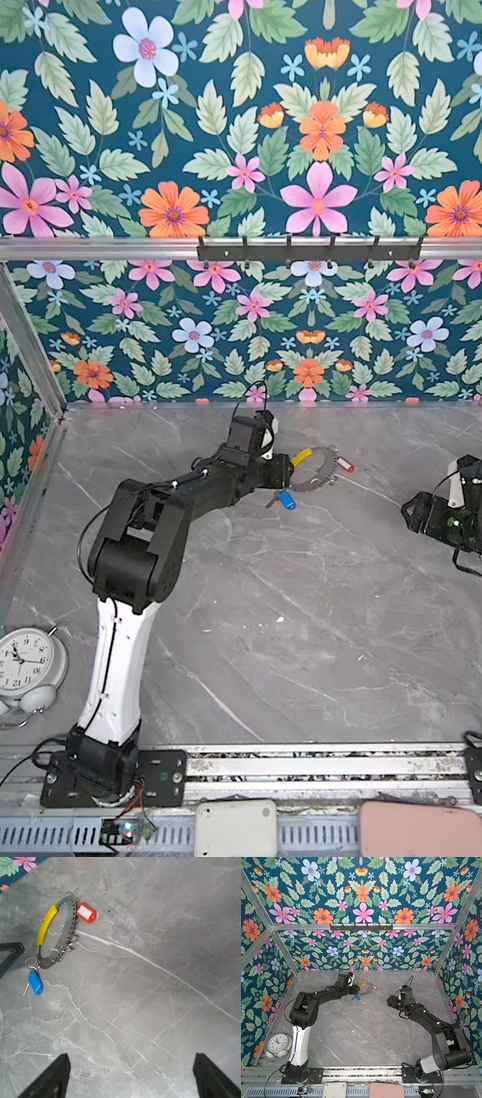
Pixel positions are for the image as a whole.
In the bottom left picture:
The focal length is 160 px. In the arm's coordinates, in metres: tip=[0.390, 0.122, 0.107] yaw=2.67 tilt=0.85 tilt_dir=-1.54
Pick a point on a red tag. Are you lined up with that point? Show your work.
Red tag: at (86, 913)
Where the gripper would land if lowered straight down: (170, 1039)
Gap right in the image ≈ -0.123 m
Gap up in the image ≈ 0.179 m
Image right, in the arm's axes = (cos(yaw), sin(yaw)) = (cos(2.67), sin(2.67)) = (-0.891, 0.454)
Image up, in the arm's axes = (-sin(yaw), cos(yaw)) = (-0.454, -0.891)
Move = gap right · image right + gap up · image up = -0.123 · (-0.891, 0.454) + 0.179 · (-0.454, -0.891) = (0.028, -0.215) m
Target = tip + move = (0.390, 0.122) + (0.028, -0.215) = (0.418, -0.093) m
Distance to move = √(0.028² + (-0.215)²) = 0.217 m
Lined up (within 0.02 m)? 0.217 ≥ 0.02, so no
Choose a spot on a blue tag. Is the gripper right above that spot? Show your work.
Blue tag: at (35, 983)
Where the gripper would land if lowered straight down: (170, 1039)
Gap right in the image ≈ -0.242 m
Gap up in the image ≈ 0.079 m
Image right, in the arm's axes = (cos(yaw), sin(yaw)) = (cos(2.67), sin(2.67)) = (-0.891, 0.454)
Image up, in the arm's axes = (-sin(yaw), cos(yaw)) = (-0.454, -0.891)
Move = gap right · image right + gap up · image up = -0.242 · (-0.891, 0.454) + 0.079 · (-0.454, -0.891) = (0.180, -0.180) m
Target = tip + move = (0.390, 0.122) + (0.180, -0.180) = (0.570, -0.058) m
Distance to move = √(0.180² + (-0.180)²) = 0.255 m
Lined up (within 0.02 m)? 0.255 ≥ 0.02, so no
